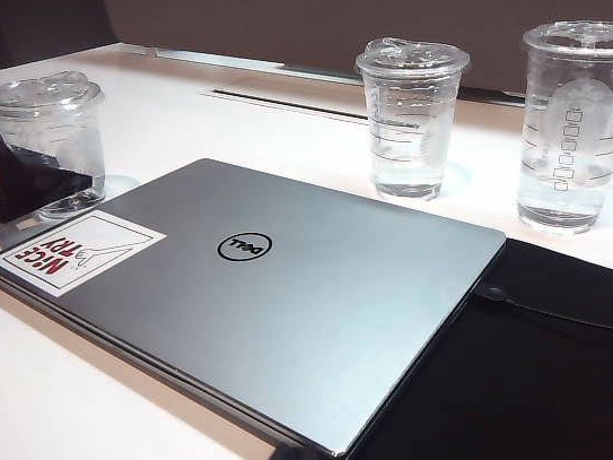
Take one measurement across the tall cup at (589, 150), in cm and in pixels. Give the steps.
True size: about 15.4 cm
Edges: (586, 230), (595, 22)
Apparent size = sqrt((595 - 586)^2 + (230 - 22)^2) = 208 px
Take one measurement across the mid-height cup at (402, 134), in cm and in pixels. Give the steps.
True size: about 13.0 cm
Edges: (395, 196), (414, 42)
Apparent size = sqrt((414 - 395)^2 + (196 - 42)^2) = 155 px
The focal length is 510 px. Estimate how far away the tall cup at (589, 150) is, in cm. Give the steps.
Distance from the camera = focal length * true size / apparent size = 510 * 15.4 / 208 = 37.8 cm
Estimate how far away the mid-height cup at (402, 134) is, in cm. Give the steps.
Distance from the camera = focal length * true size / apparent size = 510 * 13.0 / 155 = 42.8 cm
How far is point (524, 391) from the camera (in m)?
0.272
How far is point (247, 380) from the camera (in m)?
0.268
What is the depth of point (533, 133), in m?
0.391
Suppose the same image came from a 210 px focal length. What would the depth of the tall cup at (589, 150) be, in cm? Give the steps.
Distance from the camera = focal length * true size / apparent size = 210 * 15.4 / 208 = 15.5 cm
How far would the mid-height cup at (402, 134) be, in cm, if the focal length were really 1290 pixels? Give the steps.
Distance from the camera = focal length * true size / apparent size = 1290 * 13.0 / 155 = 108.2 cm
